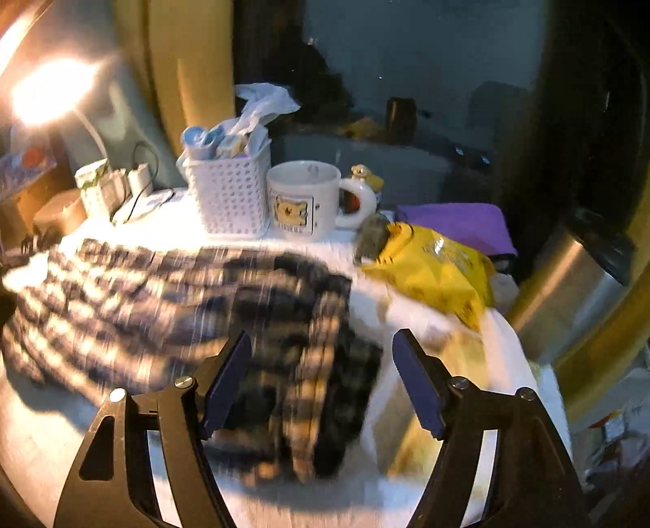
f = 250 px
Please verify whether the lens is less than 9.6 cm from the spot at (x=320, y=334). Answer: Nope.
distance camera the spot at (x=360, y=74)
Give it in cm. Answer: 31.7 cm.
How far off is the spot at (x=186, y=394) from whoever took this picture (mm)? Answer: 65 mm.
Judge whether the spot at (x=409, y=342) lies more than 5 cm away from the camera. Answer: Yep.
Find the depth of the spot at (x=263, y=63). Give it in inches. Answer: 11.3 in.
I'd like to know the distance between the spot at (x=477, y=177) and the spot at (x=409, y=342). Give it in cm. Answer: 51.0 cm.
